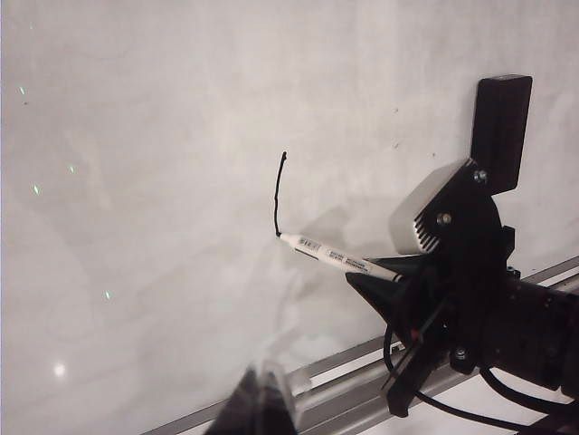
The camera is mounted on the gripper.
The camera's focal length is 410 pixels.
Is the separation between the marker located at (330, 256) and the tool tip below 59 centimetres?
Yes.
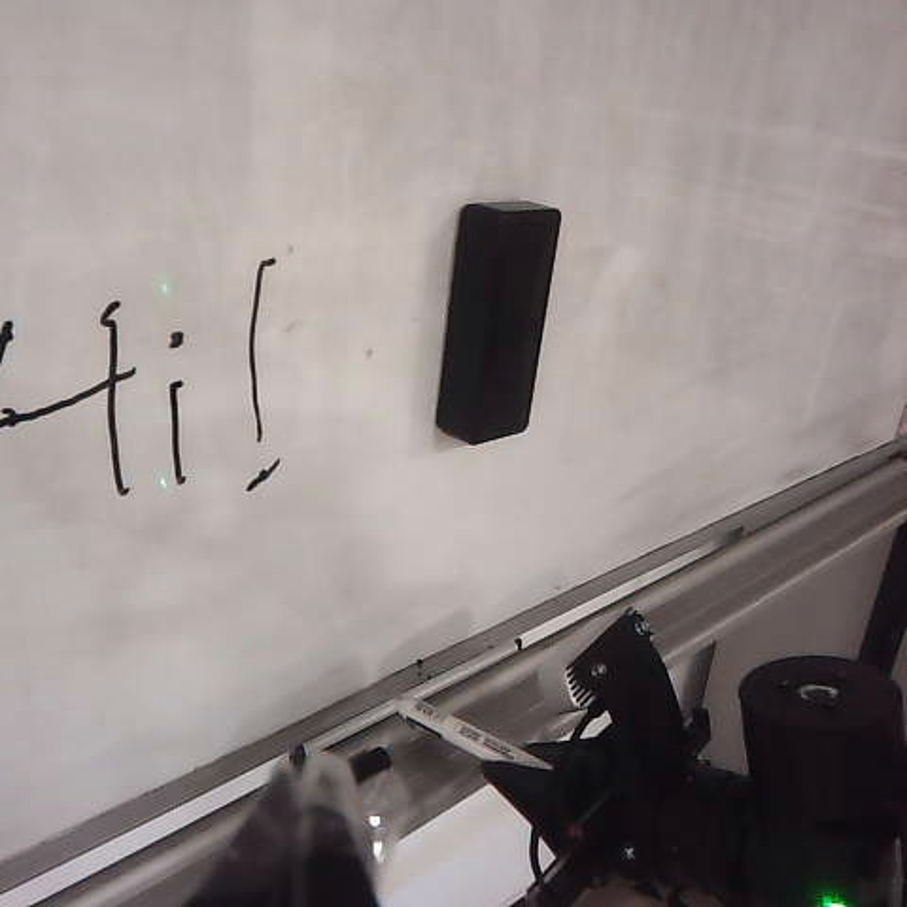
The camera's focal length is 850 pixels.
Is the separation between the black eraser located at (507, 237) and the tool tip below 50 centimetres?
Yes.
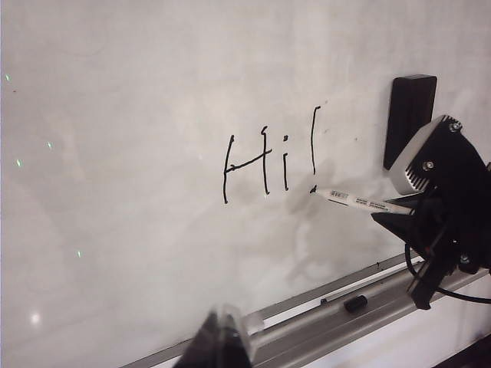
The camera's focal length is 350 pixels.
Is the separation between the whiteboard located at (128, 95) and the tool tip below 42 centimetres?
Yes.
